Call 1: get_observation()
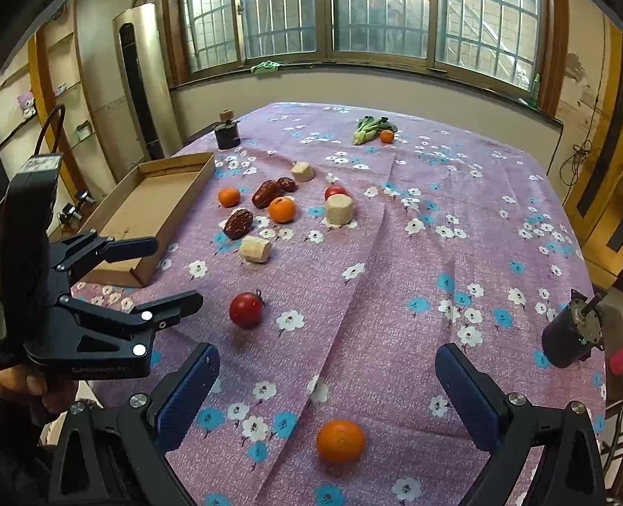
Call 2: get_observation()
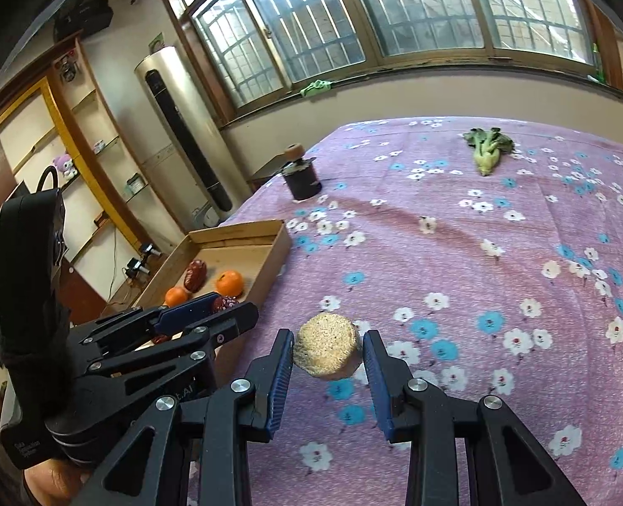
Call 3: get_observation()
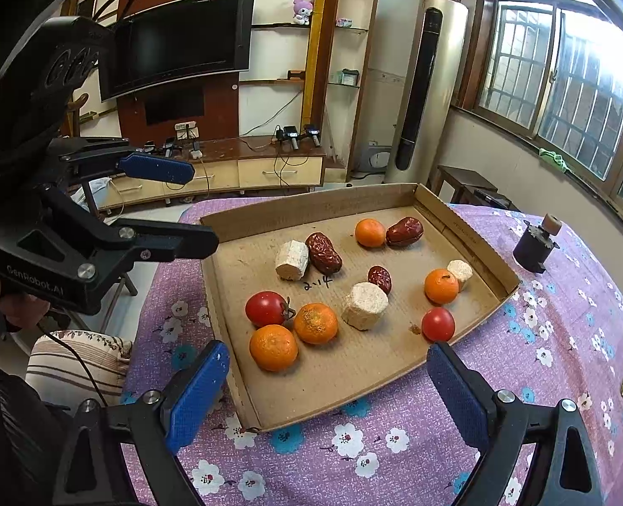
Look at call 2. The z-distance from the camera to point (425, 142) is 46 centimeters.
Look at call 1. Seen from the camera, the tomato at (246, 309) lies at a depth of 22 centimeters.
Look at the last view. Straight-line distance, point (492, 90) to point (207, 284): 232 centimeters.
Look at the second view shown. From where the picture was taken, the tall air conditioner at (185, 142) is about 162 centimeters away.
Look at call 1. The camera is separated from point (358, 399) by 18 centimeters.
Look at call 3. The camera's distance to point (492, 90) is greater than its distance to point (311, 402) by 120 centimeters.
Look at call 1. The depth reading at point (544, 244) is 28 centimeters.
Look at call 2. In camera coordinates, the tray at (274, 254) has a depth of 31 centimeters.
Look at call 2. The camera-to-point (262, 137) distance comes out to 181 centimeters.
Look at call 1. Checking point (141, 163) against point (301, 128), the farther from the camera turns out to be point (141, 163).
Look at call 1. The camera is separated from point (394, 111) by 122 centimeters.
